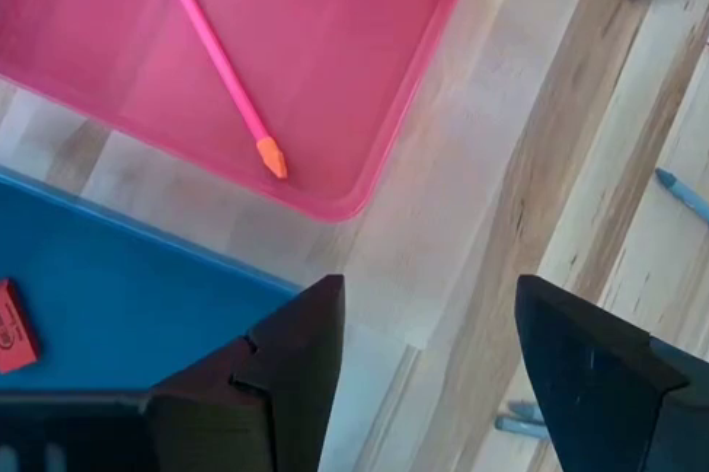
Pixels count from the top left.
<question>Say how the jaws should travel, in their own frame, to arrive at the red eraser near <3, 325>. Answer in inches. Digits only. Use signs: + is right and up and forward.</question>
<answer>-9, -4, 5</answer>
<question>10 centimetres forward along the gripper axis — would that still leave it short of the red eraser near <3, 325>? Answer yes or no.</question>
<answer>yes</answer>
